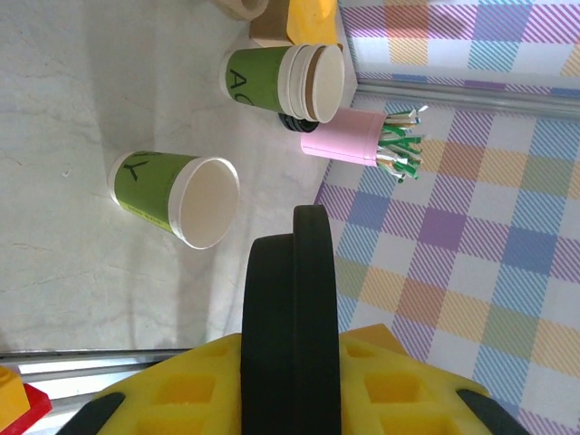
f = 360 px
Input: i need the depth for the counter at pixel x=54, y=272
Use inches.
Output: about 12.9 inches
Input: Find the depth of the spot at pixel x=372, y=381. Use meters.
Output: about 0.069 meters
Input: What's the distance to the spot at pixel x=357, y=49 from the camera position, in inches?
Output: about 34.3 inches
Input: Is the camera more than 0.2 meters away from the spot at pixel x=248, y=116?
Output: yes
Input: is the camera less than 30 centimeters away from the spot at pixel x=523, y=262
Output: no
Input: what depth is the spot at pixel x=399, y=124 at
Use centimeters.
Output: about 63.6 centimeters
